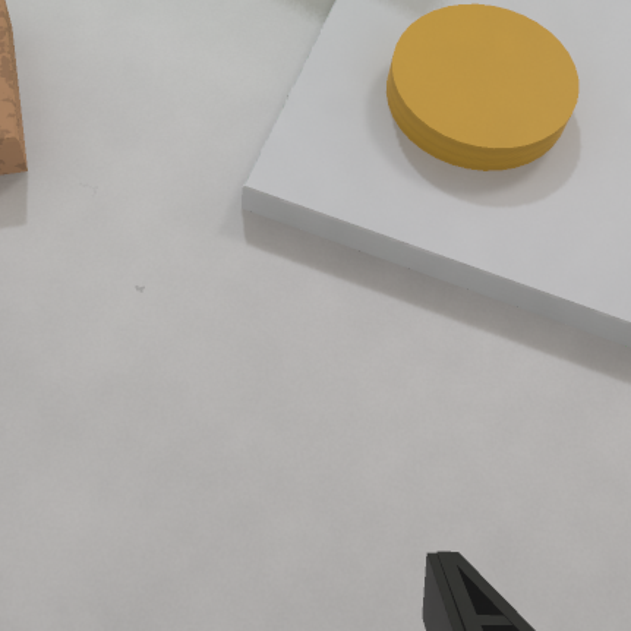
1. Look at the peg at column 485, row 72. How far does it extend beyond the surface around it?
0.9 cm.
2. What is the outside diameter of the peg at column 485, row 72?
4.8 cm.
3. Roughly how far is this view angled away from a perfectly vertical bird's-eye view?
28 deg.
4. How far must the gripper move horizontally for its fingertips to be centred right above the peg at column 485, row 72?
15.4 cm.
